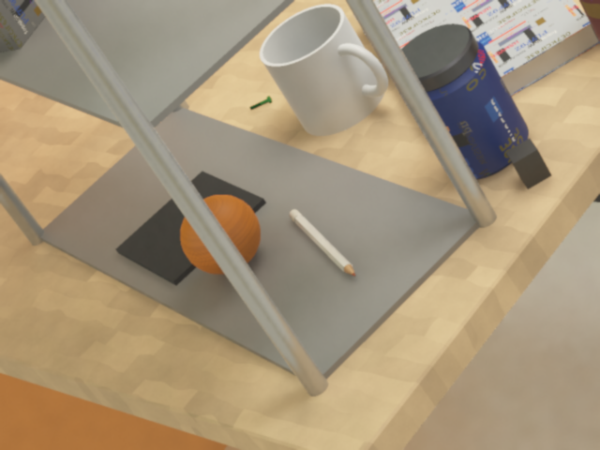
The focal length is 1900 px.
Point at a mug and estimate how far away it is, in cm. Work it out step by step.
Pixel: (325, 74)
Opposite edges: (292, 16), (358, 122)
Apparent size = √((358 - 292)² + (122 - 16)²) = 125 px
Physical size ≈ 11.7 cm
Depth = focal length × physical size / apparent size = 1900 × 11.7 / 125 = 177.8 cm
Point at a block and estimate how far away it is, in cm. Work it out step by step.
Pixel: (529, 163)
Opposite edges: (518, 145), (539, 182)
Apparent size = √((539 - 518)² + (182 - 145)²) = 43 px
Physical size ≈ 3.3 cm
Depth = focal length × physical size / apparent size = 1900 × 3.3 / 43 = 145.8 cm
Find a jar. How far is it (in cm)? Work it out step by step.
Pixel: (468, 96)
Opposite edges: (431, 28), (509, 164)
Apparent size = √((509 - 431)² + (164 - 28)²) = 157 px
Physical size ≈ 12.4 cm
Depth = focal length × physical size / apparent size = 1900 × 12.4 / 157 = 150.1 cm
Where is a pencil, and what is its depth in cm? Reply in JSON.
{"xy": [322, 242], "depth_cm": 154.0}
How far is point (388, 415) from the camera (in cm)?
135.8
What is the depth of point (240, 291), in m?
1.358
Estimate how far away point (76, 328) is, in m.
1.652
